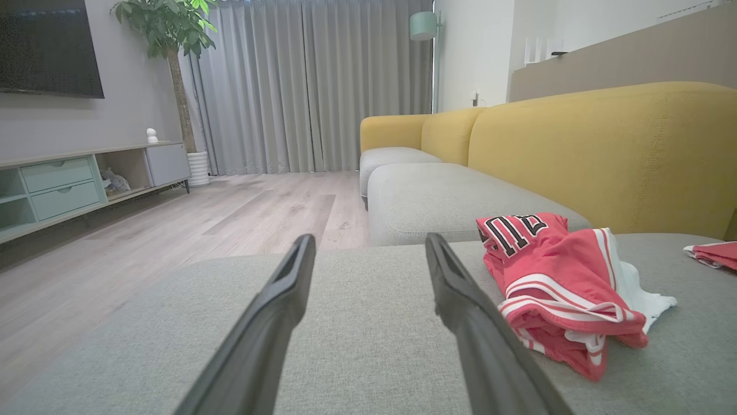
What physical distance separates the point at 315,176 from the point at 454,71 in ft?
6.052

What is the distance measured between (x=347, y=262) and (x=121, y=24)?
328.6cm

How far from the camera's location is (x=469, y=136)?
1691mm

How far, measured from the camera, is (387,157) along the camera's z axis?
209.1cm

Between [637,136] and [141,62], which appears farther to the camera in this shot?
[141,62]

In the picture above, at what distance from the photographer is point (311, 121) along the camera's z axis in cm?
355.0

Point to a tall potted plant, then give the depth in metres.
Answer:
(173, 34), 2.580 metres

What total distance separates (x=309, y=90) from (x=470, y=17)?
6.453 feet

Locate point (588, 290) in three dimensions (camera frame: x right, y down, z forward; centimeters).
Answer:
(20.3, 6.4, 25.3)

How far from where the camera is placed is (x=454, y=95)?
8.946 ft

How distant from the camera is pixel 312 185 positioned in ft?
9.532

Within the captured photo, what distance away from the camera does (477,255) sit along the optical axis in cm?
44.2

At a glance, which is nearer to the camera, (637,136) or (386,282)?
(386,282)

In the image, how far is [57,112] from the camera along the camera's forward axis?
5.753 feet

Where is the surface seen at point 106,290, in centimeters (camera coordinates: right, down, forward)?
(-105.2, 28.1, 108.5)

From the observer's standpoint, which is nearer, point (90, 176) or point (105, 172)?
point (90, 176)

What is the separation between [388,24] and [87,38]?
283.4 cm

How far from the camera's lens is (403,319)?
0.304 metres
